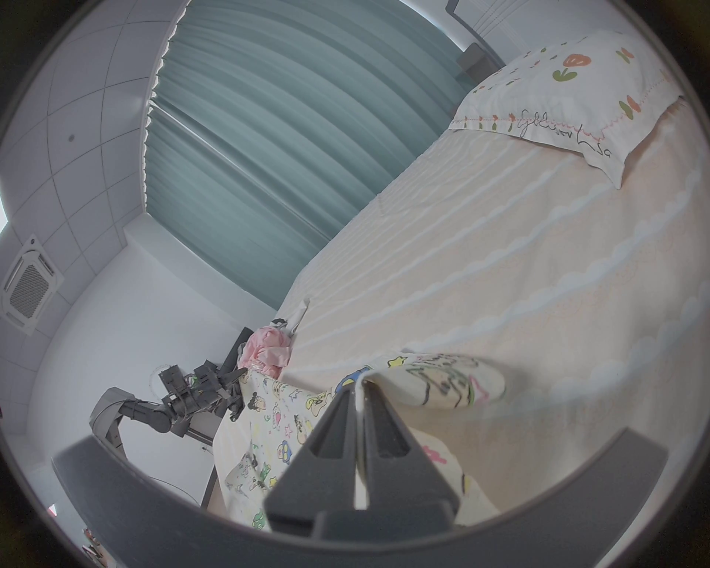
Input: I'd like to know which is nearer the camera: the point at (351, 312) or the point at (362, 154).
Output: the point at (351, 312)
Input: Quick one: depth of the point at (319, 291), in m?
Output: Maybe 0.72 metres.
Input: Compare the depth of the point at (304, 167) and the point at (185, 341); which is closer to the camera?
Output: The point at (304, 167) is in front.
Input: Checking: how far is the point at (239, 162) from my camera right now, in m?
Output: Looks like 1.27 metres.
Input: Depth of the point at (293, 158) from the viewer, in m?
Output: I'd say 1.22 metres.
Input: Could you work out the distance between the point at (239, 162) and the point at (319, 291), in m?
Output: 1.43 metres or so.
